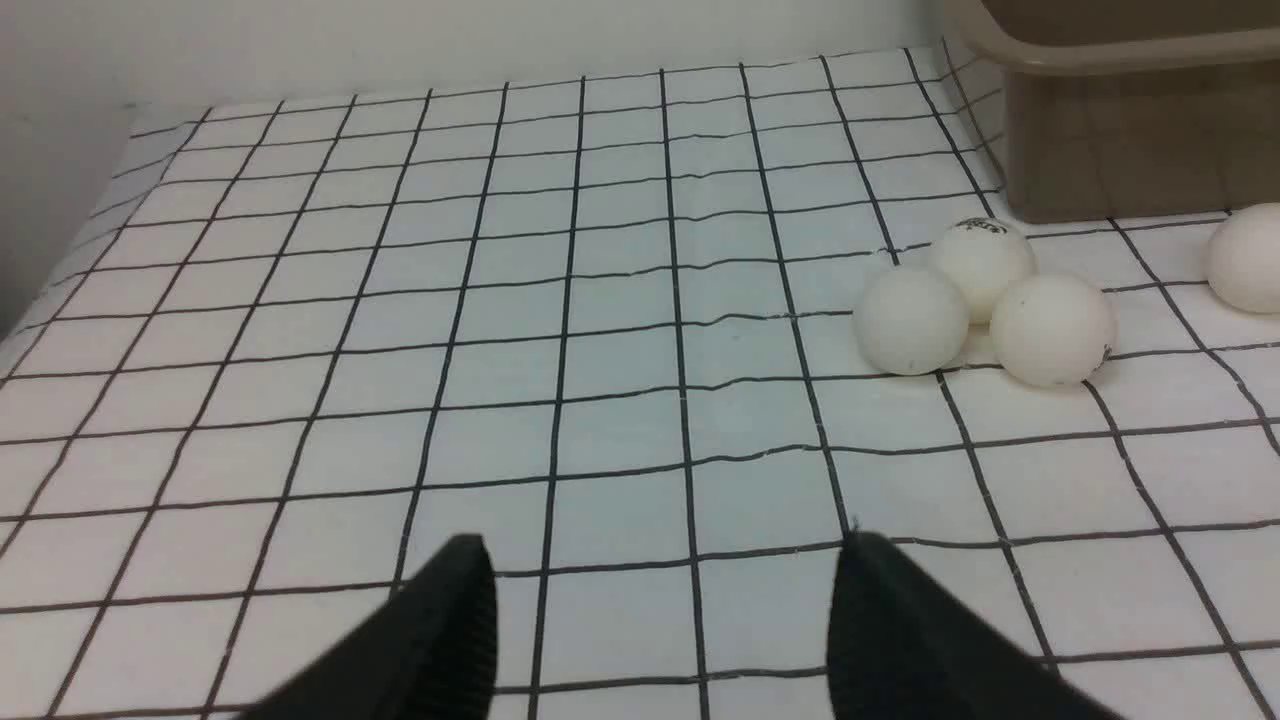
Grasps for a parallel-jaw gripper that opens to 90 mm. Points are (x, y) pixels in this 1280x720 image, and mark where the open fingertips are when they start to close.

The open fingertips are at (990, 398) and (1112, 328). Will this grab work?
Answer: Yes

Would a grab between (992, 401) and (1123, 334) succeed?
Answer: Yes

